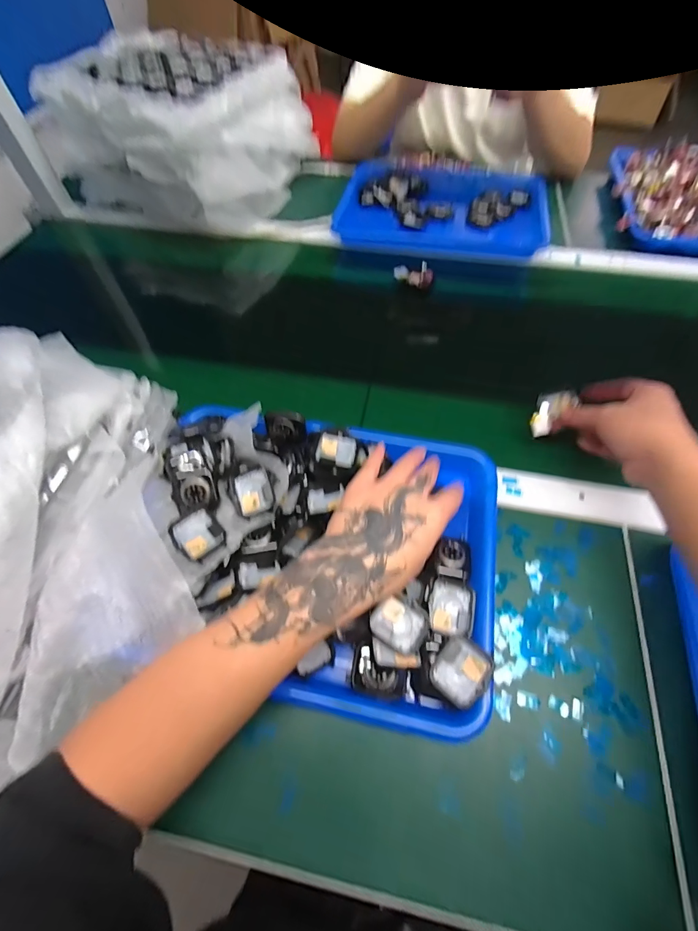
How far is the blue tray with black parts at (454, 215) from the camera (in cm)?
66.7
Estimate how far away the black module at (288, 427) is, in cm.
41.0
